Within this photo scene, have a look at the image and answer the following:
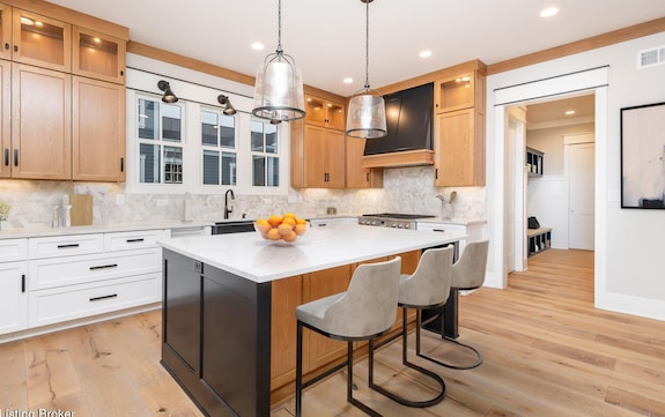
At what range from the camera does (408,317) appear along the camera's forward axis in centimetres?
300

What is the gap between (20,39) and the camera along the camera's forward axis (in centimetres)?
282

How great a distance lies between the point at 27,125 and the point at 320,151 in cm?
353

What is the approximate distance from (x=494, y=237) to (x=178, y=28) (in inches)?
175

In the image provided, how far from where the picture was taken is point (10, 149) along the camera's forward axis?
2.80 m

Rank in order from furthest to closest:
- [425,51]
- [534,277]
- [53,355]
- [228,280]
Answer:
[534,277], [425,51], [53,355], [228,280]

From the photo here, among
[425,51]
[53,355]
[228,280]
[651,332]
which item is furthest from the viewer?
[425,51]

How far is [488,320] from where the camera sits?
10.9ft

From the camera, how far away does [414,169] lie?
18.0 feet

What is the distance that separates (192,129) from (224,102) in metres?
0.58

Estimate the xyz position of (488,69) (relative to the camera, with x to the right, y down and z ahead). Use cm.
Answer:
(207, -184, 449)

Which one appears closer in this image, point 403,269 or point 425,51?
point 403,269

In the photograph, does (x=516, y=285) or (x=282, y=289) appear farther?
(x=516, y=285)

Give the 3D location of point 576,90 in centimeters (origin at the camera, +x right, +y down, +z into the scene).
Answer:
(273, -133, 382)

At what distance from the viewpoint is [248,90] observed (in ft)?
15.5

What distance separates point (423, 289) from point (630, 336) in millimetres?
2341

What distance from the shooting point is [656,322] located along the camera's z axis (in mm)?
3287

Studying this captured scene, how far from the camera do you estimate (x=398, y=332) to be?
113 inches

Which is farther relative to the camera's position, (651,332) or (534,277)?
(534,277)

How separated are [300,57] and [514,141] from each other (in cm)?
358

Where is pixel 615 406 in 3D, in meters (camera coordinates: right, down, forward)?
(1.62, 1.13, 1.99)

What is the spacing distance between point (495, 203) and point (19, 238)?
497 cm

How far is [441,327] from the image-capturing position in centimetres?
294
